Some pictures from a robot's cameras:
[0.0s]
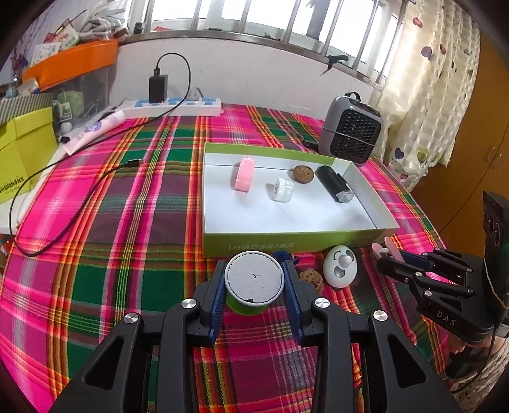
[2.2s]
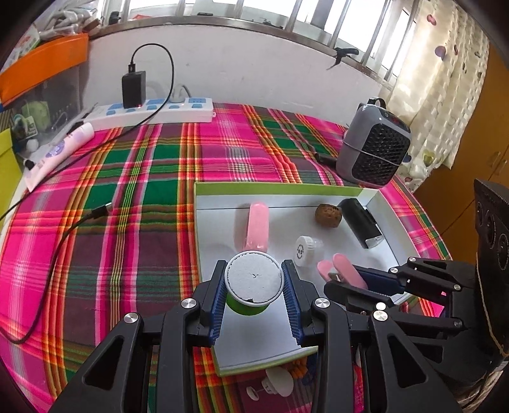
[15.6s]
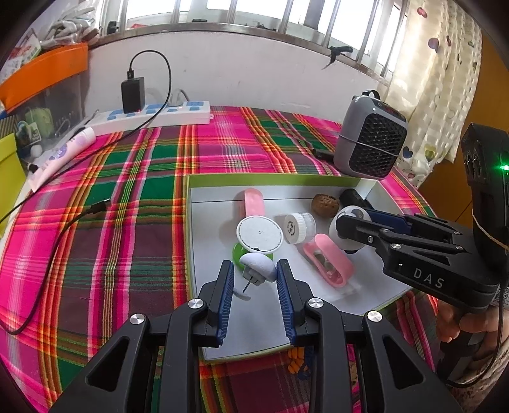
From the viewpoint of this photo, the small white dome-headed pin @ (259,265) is 110 mm away.
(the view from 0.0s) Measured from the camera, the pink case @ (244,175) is 223 mm away.
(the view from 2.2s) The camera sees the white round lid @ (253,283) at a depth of 101 mm.
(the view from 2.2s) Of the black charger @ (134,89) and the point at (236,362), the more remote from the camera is the black charger @ (134,89).
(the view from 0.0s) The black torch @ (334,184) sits 265 mm from the camera.
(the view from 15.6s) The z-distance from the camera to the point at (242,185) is 185 mm.
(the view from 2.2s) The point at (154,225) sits 163 mm from the camera.
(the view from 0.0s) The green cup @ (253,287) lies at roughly 100 mm from the camera.
